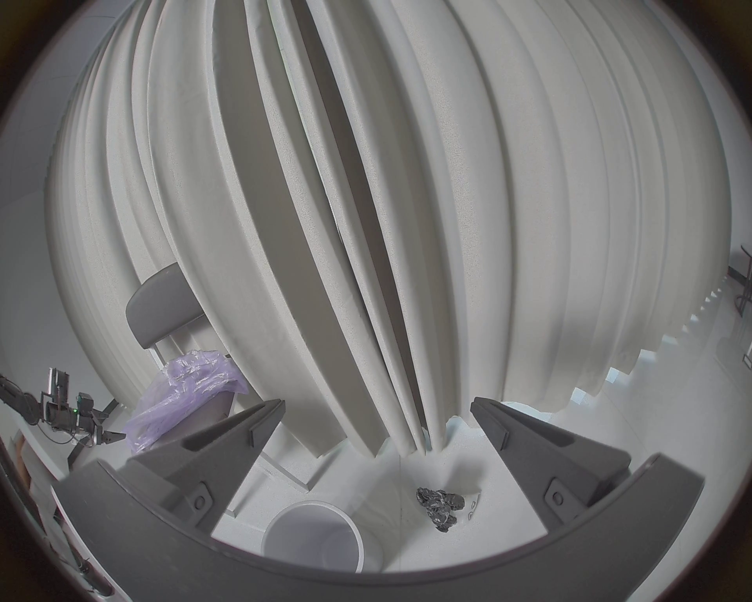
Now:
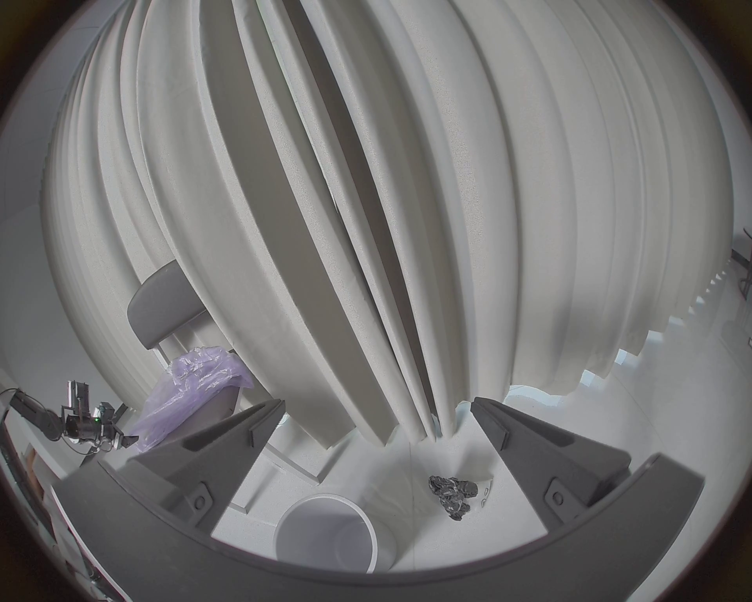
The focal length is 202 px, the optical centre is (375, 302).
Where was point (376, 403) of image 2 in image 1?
[368, 415]
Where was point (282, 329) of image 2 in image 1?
[278, 338]
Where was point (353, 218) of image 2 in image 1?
[351, 237]
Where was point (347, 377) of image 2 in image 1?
[340, 388]
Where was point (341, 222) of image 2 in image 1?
[340, 239]
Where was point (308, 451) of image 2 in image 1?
[298, 459]
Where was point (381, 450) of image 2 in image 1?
[371, 461]
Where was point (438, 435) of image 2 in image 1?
[428, 449]
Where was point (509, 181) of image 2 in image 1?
[505, 204]
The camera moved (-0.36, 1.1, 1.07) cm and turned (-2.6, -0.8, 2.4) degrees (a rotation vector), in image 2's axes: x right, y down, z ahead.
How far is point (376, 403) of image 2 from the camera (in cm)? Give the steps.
In image 1: (368, 415)
Lens distortion: too large to triangulate
Estimated depth ≈ 54.2 cm
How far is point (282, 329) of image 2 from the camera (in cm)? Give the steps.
In image 1: (278, 338)
Lens distortion: small
Without the rotation = (278, 338) rotated by (2.6, 0.8, -2.4) degrees = (284, 332)
Shift in y = 332 − 329 = 3 px, too small to triangulate
Estimated depth ≈ 47.7 cm
